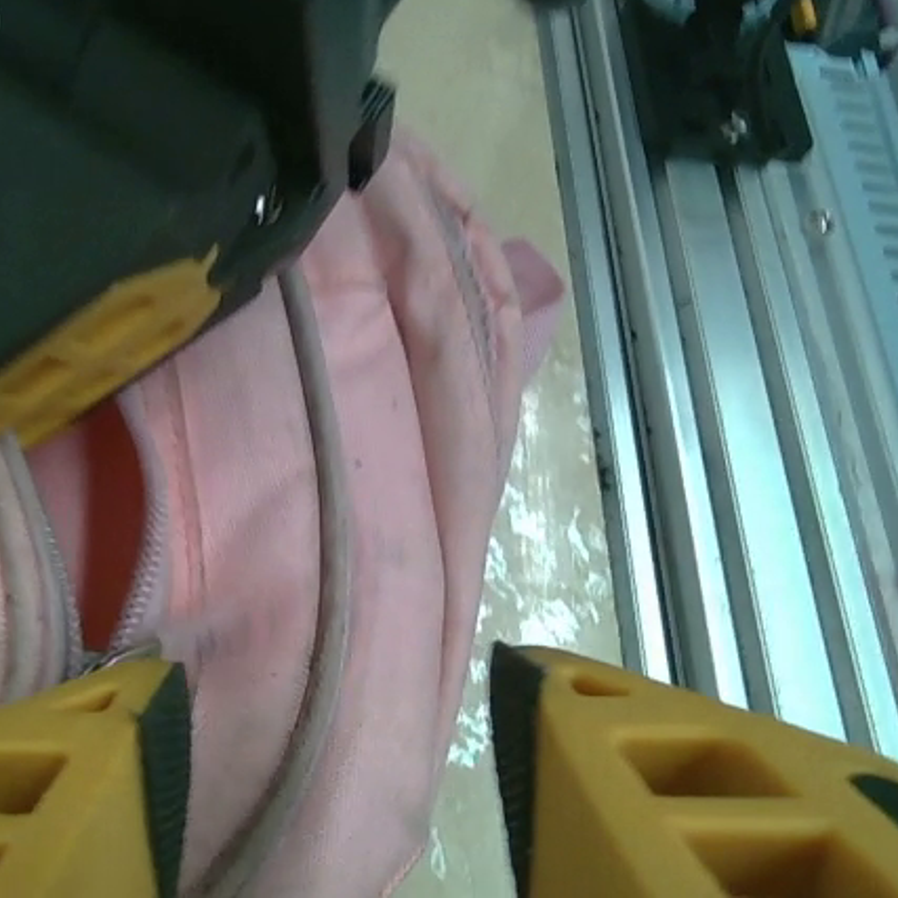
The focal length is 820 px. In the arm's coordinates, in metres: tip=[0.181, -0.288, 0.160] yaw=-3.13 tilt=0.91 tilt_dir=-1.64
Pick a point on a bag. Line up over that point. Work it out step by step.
Bag: pixel (274, 509)
Going straight down, the gripper lands at: (303, 718)
Offset right in the picture ≈ -0.007 m
Offset up in the picture ≈ 0.035 m
Picture right, in the arm's axes = (cos(yaw), sin(yaw)) = (cos(-3.13), sin(-3.13)) = (-1.000, -0.012)
Picture up, in the arm's axes = (-sin(yaw), cos(yaw)) = (0.012, -1.000)
Move = offset right · picture right + offset up · picture up = -0.007 · (-1.000, -0.012) + 0.035 · (0.012, -1.000) = (0.007, -0.035) m
Target = tip + move = (0.181, -0.288) + (0.007, -0.035) = (0.188, -0.323) m
Distance to move = √(0.007² + (-0.035)²) = 0.036 m
Lined up before moving (within 0.02 m)? 0.036 ≥ 0.02, so no
